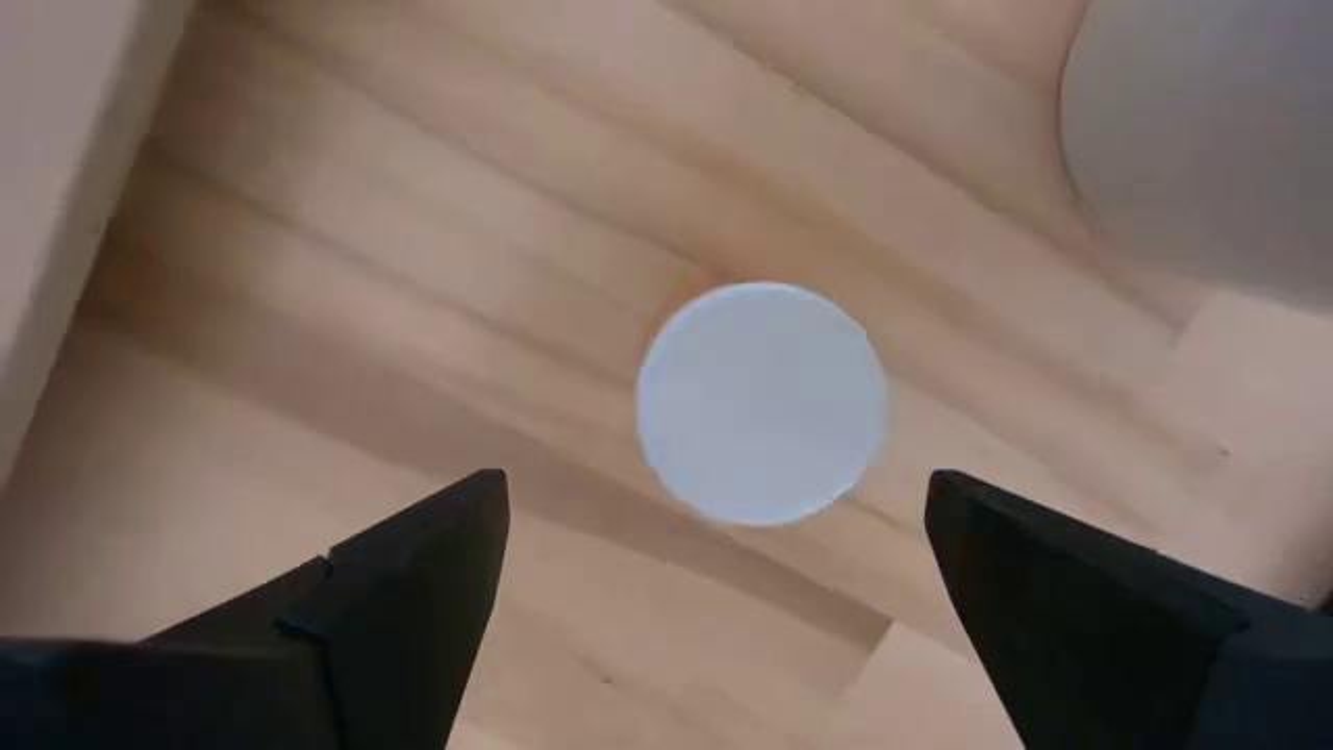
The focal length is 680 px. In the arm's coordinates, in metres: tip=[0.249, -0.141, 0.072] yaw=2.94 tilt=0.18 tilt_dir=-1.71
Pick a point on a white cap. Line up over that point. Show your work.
White cap: at (761, 396)
Spot straight below the gripper: (719, 459)
Error right in the picture ≈ 0.008 m
Error up in the picture ≈ 0.012 m
Picture right, in the arm's axes = (cos(yaw), sin(yaw)) = (cos(2.94), sin(2.94)) = (-0.980, 0.200)
Picture up, in the arm's axes = (-sin(yaw), cos(yaw)) = (-0.200, -0.980)
Move = error right · picture right + error up · picture up = 0.008 · (-0.980, 0.200) + 0.012 · (-0.200, -0.980) = (-0.010, -0.010) m
New position = tip + move = (0.249, -0.141) + (-0.010, -0.010) = (0.239, -0.151) m
Length of the move = √((-0.010)² + (-0.010)²) = 0.014 m
Already lined up (within 0.02 m)? 0.014 < 0.02, so yes
